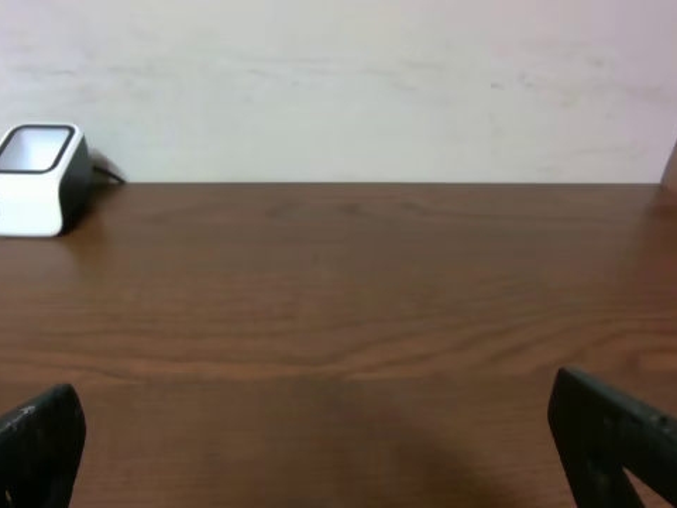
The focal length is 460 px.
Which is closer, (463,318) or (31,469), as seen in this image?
(31,469)

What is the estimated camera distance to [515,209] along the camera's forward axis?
0.583 m

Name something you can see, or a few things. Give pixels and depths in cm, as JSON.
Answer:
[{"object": "scanner", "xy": [33, 179], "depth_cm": 42.9}]

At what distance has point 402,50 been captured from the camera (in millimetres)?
542

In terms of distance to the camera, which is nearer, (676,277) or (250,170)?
(676,277)

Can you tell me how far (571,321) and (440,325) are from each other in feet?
0.371

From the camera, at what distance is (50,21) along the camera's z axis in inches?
18.87

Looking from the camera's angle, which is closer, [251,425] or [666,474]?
[666,474]

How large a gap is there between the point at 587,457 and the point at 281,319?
297 millimetres

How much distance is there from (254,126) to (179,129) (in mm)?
93

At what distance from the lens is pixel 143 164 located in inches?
22.50

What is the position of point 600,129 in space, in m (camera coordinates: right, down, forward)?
(0.342, -0.164, 0.621)

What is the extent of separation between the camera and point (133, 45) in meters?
0.502

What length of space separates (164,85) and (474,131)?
391 mm

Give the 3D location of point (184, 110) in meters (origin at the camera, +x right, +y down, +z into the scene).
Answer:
(-0.189, -0.175, 0.545)

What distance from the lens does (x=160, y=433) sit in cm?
26.8

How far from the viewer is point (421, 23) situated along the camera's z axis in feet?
1.737

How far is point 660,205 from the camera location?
62.0 cm
